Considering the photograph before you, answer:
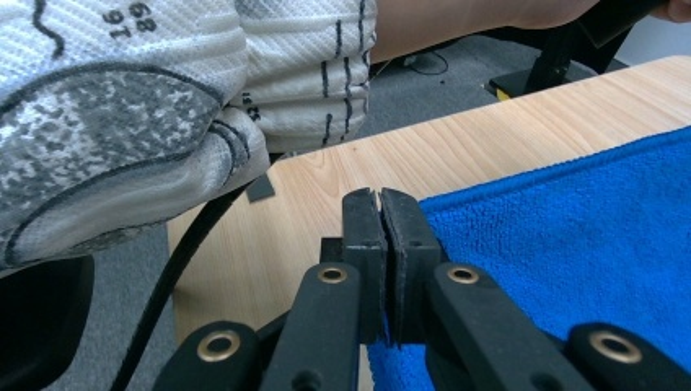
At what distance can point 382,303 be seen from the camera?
0.081 m

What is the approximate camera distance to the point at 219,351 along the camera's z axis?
0.056 meters

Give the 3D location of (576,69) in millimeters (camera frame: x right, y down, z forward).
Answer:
(910, -495, 1382)

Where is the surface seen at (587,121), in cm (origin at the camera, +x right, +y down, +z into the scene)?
(22.9, -7.0, 33.2)

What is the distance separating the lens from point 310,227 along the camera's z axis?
25.6 cm

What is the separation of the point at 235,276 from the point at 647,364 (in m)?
0.216

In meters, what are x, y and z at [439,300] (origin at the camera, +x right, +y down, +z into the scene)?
(0.018, 0.020, 0.066)

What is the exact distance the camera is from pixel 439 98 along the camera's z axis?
1376mm

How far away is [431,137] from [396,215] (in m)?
0.247

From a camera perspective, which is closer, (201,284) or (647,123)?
(201,284)

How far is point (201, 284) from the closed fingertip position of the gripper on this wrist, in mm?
161

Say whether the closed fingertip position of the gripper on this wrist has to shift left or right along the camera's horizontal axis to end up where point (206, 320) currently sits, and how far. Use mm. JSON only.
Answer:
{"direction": "left", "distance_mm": 92}

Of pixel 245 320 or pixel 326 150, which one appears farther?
pixel 326 150

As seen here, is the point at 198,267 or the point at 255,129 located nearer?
the point at 255,129

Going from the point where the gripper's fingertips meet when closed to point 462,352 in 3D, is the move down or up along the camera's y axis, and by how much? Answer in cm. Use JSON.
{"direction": "down", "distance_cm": 1.9}

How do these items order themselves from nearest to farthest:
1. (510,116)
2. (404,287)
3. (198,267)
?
(404,287) → (198,267) → (510,116)

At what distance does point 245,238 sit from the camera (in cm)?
25.1

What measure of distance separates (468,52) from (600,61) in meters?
0.535

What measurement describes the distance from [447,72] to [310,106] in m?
1.540

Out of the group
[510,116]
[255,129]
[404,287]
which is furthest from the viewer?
[510,116]

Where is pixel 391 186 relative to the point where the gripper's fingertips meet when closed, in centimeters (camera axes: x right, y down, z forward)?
(2.9, -1.3, 16.9)

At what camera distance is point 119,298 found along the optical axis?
922mm

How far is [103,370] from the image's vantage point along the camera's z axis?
2.639ft

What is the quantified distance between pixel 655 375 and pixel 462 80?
1.563 metres

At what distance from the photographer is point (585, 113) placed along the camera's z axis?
13.44 inches

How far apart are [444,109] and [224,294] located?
49.15 inches

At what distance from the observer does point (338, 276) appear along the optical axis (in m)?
0.073
